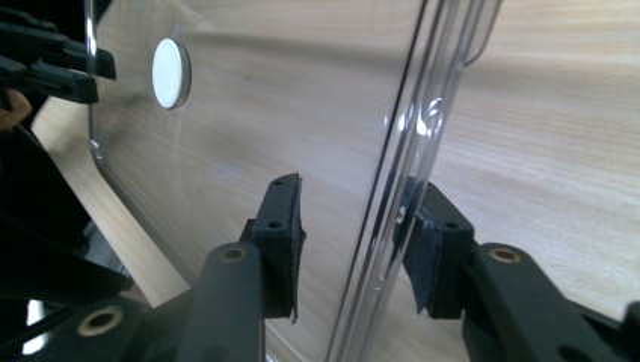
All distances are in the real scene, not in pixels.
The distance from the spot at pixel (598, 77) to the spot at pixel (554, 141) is 28 mm.
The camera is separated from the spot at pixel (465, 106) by 136 mm.
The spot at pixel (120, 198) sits 256 mm from the camera.
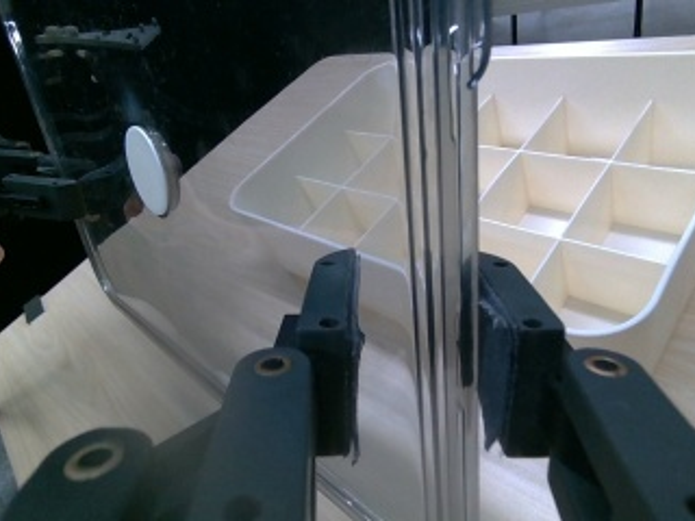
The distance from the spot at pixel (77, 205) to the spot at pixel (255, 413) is 272 mm.
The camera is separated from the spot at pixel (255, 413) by 61 mm.
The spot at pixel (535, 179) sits 303 mm from the camera.
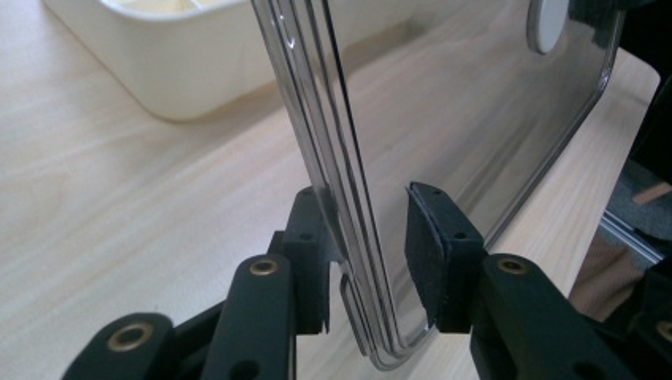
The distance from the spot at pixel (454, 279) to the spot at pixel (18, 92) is 266 mm.
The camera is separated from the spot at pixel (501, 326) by 59 mm.
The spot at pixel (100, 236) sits 173 mm from the camera.
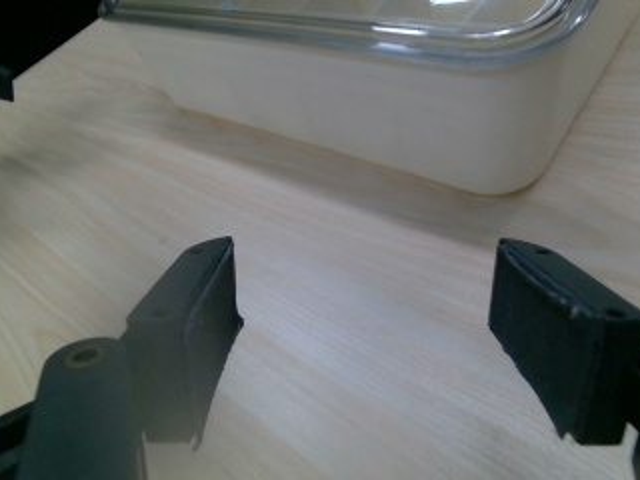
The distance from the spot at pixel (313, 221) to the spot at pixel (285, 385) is 86 mm.
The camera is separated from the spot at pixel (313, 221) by 227 mm.
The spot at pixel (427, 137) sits 187 mm from the camera.
